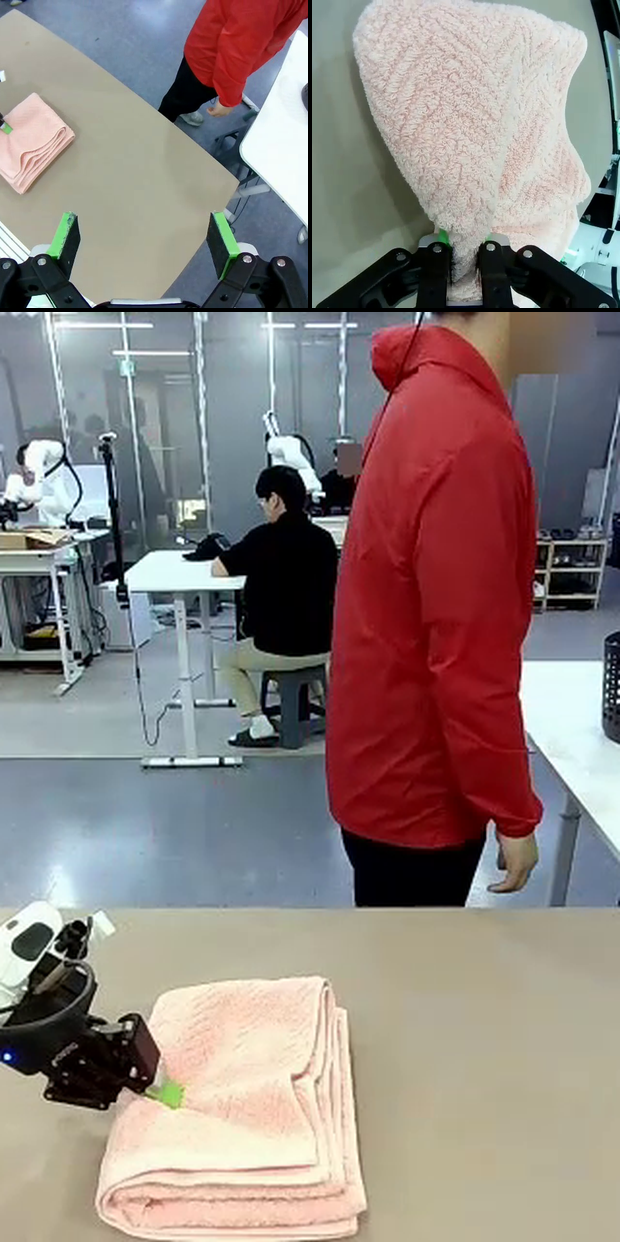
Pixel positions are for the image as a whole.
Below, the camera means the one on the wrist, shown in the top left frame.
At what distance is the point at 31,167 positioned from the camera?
0.59 metres

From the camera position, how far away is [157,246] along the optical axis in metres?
0.65

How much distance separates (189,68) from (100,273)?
84.2cm

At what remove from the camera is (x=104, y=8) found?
1.97 m

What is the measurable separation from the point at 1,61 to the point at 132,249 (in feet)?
2.67

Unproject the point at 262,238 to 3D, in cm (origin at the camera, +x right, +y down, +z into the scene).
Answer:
(94.2, 70.9, 174.5)

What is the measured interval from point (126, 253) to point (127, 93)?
51.3 centimetres

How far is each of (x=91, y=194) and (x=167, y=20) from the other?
2102 mm

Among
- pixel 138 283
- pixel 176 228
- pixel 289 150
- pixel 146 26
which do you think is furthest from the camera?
pixel 146 26

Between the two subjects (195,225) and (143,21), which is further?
(143,21)

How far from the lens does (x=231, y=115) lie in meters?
2.00

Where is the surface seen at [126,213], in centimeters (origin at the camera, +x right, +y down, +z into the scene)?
(-7.8, 17.4, 66.0)

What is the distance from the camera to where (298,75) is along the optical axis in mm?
1050

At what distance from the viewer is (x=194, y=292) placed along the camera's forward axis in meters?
1.54

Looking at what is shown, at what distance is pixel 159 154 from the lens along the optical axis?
2.405ft

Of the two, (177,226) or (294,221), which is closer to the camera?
(177,226)

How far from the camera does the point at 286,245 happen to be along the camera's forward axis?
1785mm
